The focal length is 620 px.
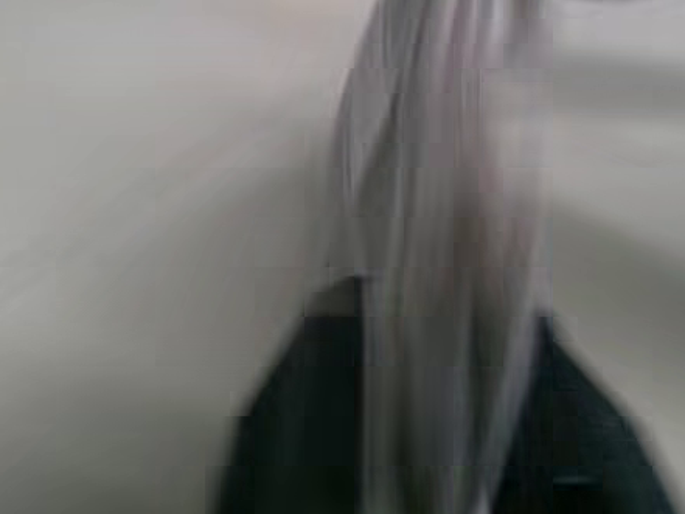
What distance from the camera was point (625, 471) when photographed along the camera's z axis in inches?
2.41

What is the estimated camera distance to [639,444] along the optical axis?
2.55 inches

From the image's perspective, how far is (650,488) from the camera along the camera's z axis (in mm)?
60

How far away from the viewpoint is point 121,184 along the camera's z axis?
0.256m

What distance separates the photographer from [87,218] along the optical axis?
23.8 centimetres

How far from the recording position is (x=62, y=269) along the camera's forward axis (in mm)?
215

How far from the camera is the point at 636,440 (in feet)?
0.213

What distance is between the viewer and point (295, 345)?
0.228ft
